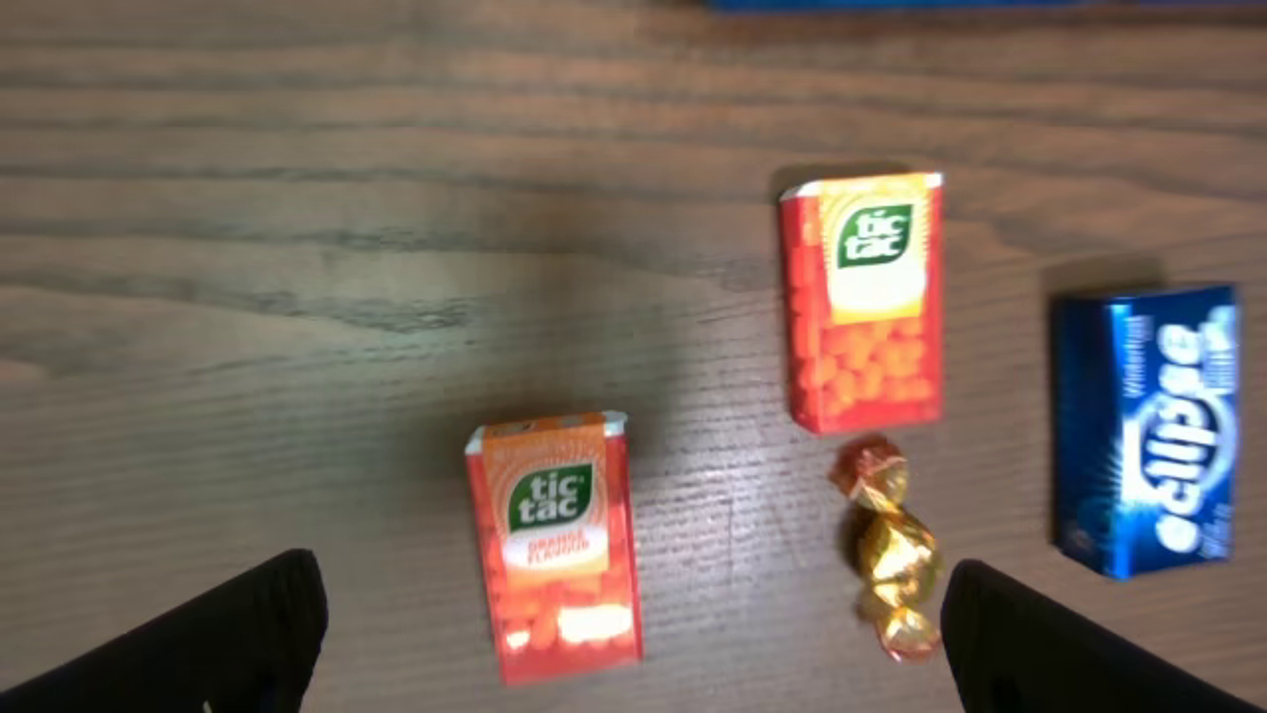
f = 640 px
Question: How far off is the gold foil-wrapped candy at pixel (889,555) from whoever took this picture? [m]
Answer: approx. 0.172 meters

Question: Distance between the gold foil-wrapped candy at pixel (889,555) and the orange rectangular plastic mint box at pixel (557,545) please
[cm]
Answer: approx. 8.9 centimeters

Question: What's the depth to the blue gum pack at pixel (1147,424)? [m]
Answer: approx. 0.169 meters

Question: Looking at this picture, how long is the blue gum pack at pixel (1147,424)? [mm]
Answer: approx. 76 millimeters

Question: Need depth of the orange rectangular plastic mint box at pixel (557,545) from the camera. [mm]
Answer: approx. 158 millimeters

